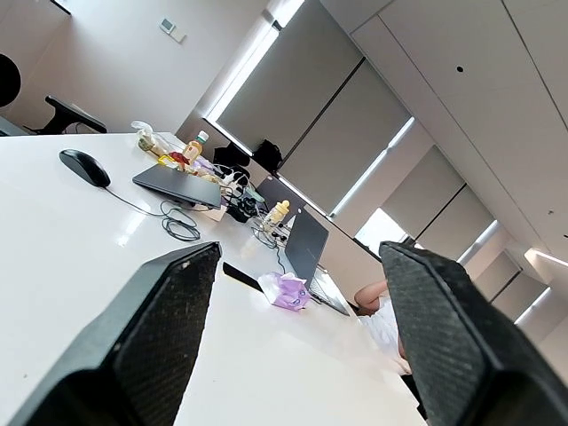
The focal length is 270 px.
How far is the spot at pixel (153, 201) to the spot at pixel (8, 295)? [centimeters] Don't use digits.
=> Forty-six centimetres.
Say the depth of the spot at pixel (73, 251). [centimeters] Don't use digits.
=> Thirty-seven centimetres.
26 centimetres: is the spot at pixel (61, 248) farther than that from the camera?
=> Yep.
